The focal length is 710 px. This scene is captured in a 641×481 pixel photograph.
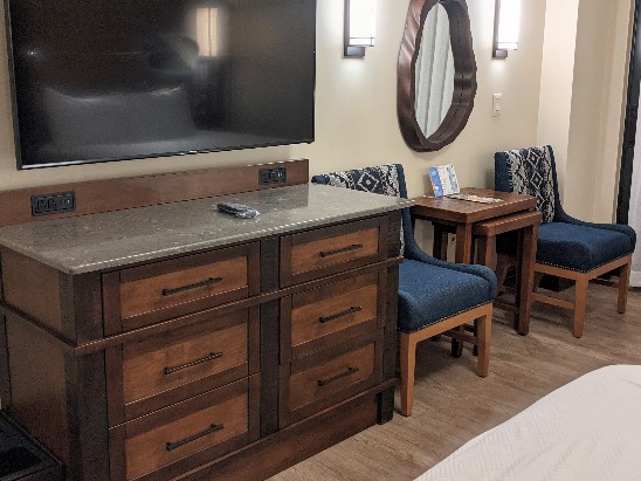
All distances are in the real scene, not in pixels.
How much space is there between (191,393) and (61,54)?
1060 millimetres

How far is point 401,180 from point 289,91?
852 millimetres

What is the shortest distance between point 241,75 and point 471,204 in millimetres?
1426

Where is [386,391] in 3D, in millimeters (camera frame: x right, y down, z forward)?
(253, 578, 2762)

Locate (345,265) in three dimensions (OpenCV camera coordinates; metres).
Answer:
(0.09, 0.08, 2.46)

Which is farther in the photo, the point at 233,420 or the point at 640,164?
the point at 640,164

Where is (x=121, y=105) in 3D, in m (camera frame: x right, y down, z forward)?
(-0.63, -0.43, 2.20)

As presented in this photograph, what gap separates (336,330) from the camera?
8.15 feet

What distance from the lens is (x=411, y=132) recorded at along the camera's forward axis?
11.4 ft

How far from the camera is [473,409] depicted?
2.92 meters

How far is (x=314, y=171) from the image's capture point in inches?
122

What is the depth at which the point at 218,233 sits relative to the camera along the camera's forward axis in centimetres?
207

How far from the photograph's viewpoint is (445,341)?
360cm

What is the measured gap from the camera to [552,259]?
3789 mm

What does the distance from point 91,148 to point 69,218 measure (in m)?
0.24

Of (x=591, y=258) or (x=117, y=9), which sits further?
(x=591, y=258)

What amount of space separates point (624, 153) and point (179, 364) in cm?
370

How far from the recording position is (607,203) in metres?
4.76

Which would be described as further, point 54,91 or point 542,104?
point 542,104

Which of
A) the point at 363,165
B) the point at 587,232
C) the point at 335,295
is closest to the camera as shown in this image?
the point at 335,295

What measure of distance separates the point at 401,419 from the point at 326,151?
1169 mm

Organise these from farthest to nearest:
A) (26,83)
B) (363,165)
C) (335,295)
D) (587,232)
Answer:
(587,232) > (363,165) > (335,295) > (26,83)

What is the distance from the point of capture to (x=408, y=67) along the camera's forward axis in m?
3.36
